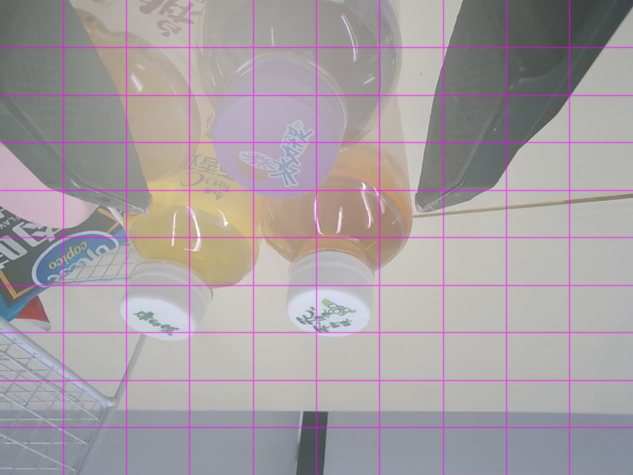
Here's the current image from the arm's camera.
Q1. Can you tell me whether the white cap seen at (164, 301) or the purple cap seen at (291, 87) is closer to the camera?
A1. purple cap

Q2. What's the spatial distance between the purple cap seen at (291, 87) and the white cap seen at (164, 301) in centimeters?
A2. 9.1

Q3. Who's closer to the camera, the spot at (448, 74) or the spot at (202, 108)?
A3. spot at (448, 74)

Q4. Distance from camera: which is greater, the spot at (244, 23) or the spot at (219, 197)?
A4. spot at (219, 197)

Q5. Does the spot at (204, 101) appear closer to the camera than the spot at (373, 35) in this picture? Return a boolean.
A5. False

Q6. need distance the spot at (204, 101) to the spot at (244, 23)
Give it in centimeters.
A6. 4.3

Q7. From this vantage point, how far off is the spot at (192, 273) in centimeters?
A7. 14.6

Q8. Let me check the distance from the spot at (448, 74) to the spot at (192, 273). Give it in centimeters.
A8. 11.0

